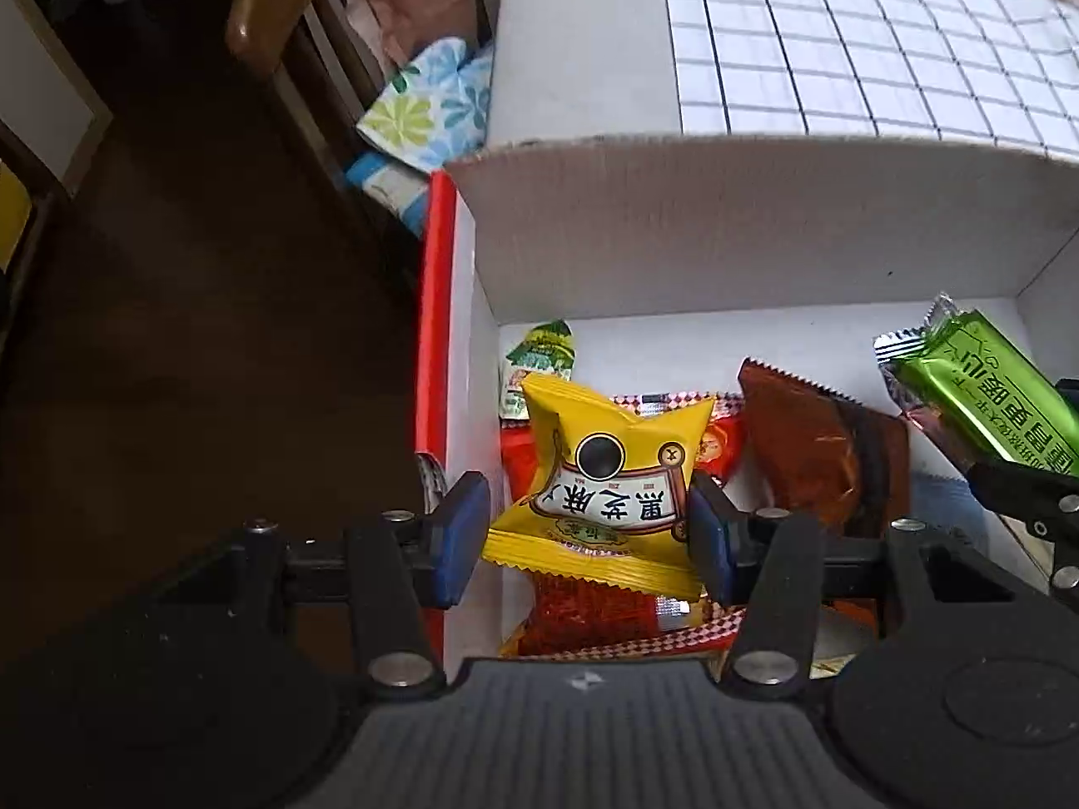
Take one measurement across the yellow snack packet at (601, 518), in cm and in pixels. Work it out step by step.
Real size ≈ 4.1 cm
Endpoints: (591, 579), (621, 407)
Size in the image = √((621 - 591)² + (579 - 407)²) = 175 px
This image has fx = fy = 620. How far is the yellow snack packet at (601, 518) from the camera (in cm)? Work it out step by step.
Distance from the camera = focal length × real size / size in the image = 620 × 4.1 / 175 = 14.5 cm
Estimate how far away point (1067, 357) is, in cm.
22.9
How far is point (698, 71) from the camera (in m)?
0.345
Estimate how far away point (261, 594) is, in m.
0.071
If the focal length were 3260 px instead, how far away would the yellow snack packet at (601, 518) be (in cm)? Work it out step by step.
Distance from the camera = focal length × real size / size in the image = 3260 × 4.1 / 175 = 76.4 cm
